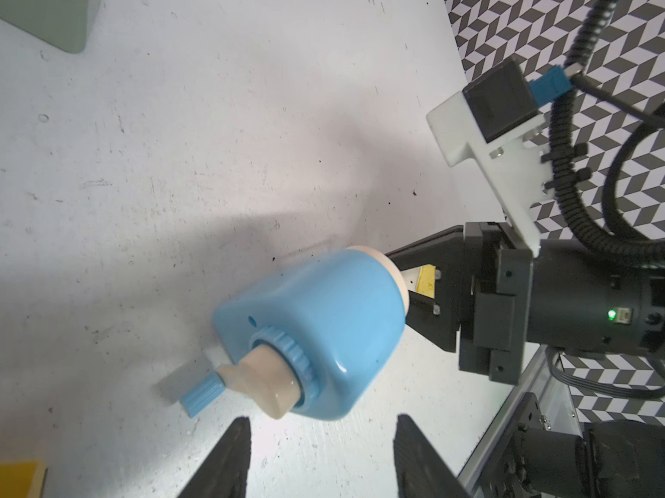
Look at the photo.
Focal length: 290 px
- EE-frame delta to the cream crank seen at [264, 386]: left by 1.5 cm, up by 0.9 cm, forward by 0.6 cm
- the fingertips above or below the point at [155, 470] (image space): above
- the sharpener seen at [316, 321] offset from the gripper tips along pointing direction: 2.0 cm
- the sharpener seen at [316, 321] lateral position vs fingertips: right by 0.3 cm
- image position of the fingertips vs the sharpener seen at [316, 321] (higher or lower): lower
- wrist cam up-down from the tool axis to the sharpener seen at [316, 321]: up by 2.3 cm
